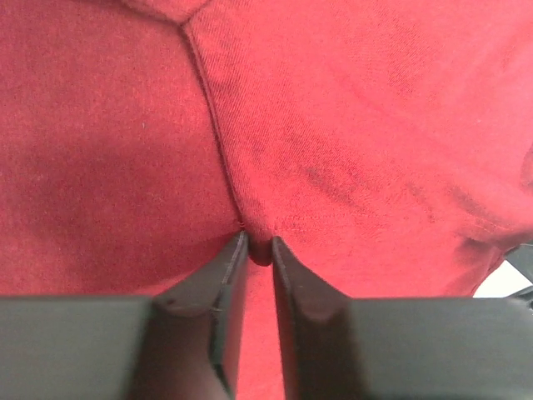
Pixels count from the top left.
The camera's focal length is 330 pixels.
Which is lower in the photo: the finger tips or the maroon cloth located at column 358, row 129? The finger tips are lower in the photo.
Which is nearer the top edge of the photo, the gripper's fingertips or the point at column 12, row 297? The gripper's fingertips are nearer the top of the photo than the point at column 12, row 297.
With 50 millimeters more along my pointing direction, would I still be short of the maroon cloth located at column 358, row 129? No
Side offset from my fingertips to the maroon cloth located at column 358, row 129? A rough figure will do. Something like 4 centimeters to the right.
